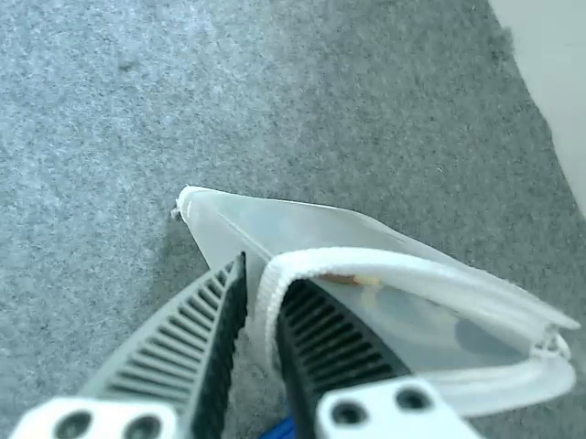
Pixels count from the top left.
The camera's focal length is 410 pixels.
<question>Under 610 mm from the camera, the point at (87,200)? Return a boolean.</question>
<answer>true</answer>
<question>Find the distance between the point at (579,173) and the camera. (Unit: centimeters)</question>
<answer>40</answer>
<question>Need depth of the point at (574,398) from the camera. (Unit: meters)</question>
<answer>0.37</answer>
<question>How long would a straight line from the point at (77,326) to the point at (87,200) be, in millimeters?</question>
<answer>80</answer>
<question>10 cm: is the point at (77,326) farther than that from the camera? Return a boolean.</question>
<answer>true</answer>
